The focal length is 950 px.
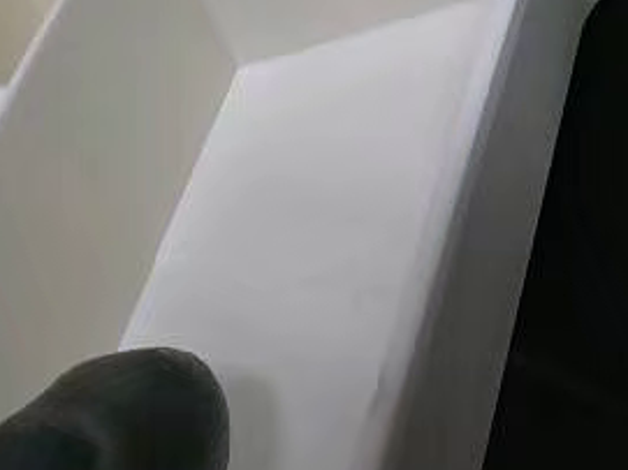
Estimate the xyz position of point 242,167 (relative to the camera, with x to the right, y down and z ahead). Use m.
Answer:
(-0.011, -0.010, 0.152)

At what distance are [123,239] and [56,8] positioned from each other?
32mm

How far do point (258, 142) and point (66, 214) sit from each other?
0.038m

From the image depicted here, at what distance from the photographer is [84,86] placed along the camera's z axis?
5.21 inches

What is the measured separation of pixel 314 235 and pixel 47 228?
0.036 meters

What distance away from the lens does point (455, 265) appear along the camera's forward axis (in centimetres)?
7.9

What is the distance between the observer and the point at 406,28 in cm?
15.7

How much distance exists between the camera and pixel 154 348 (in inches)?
4.88

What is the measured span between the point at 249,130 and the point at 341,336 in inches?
1.91

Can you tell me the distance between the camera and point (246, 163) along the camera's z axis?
0.153 metres

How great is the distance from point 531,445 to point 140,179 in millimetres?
69

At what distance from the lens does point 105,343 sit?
131mm

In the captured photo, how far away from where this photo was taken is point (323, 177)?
14.4 centimetres

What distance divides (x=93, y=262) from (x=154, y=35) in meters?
0.038

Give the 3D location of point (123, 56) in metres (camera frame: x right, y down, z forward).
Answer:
(-0.027, -0.025, 0.141)

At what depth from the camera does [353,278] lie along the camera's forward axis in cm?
12.8

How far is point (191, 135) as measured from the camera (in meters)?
0.155

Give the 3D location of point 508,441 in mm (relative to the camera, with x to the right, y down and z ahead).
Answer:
(24, 26, 114)
